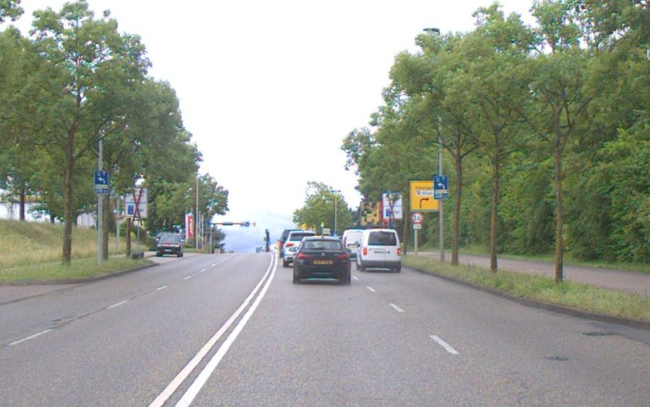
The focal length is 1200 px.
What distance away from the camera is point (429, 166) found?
220 feet

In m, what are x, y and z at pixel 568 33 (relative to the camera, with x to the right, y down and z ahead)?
(6.22, -4.14, 30.65)

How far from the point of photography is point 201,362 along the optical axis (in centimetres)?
1455

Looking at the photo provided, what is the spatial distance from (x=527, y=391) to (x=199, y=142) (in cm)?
5543

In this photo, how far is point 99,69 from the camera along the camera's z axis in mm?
45552

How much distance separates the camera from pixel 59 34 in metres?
47.6

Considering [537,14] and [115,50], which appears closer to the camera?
[537,14]

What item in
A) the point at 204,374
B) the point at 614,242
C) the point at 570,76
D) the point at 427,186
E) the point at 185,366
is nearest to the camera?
the point at 204,374

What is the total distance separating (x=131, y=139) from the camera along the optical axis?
182 feet

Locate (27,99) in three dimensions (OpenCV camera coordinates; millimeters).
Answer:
(-11177, -3727, 45439)

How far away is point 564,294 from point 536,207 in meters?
41.2

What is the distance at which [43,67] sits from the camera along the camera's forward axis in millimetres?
46213

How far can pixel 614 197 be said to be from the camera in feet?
162

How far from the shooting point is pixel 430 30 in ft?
160

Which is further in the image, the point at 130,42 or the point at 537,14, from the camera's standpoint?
the point at 130,42

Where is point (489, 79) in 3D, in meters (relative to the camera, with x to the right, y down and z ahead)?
(4.30, -3.07, 31.28)

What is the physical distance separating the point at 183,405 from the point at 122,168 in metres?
50.7

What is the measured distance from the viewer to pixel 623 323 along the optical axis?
70.7 feet

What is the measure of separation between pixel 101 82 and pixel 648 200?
2235cm

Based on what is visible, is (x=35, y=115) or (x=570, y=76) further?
(x=35, y=115)

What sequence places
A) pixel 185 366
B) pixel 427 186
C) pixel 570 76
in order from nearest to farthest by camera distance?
1. pixel 185 366
2. pixel 570 76
3. pixel 427 186

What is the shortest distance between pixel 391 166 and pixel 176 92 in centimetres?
2270

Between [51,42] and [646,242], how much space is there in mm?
24124
